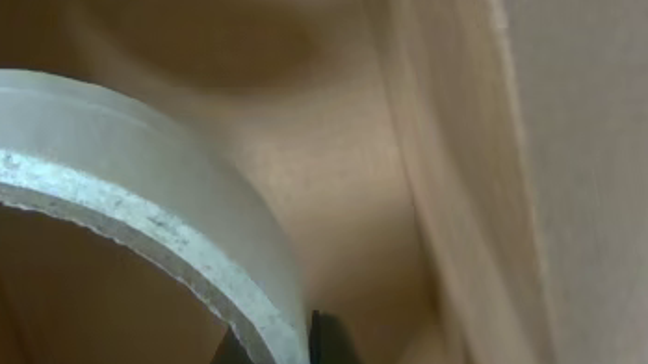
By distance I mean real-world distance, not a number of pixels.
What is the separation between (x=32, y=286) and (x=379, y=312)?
4.21 inches

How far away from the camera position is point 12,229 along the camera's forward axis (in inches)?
6.91

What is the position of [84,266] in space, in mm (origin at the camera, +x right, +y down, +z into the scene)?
(-73, 25, 182)

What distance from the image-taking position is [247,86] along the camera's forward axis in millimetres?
171

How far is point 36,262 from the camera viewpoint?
0.18m

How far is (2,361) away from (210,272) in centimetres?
14.2

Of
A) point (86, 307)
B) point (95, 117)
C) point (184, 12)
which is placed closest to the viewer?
point (95, 117)

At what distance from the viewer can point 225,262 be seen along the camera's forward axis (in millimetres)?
73

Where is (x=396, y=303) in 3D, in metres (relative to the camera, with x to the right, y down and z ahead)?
(0.022, 0.037, 0.194)

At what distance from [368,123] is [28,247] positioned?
108 mm

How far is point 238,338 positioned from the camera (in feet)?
0.26

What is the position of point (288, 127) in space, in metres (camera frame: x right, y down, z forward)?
(-0.010, -0.016, 0.175)

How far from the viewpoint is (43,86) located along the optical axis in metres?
0.08

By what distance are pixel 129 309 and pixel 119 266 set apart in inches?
0.58

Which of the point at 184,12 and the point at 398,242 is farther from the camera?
the point at 398,242

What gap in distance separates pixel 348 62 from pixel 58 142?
113 mm

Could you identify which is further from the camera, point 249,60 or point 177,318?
point 177,318

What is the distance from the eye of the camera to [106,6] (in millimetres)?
162

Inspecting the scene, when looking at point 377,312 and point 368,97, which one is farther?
point 377,312

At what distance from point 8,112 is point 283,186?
113mm

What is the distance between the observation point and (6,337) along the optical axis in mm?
183

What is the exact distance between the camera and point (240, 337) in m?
0.08

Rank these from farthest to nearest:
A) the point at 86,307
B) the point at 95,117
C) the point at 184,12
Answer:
the point at 86,307 → the point at 184,12 → the point at 95,117
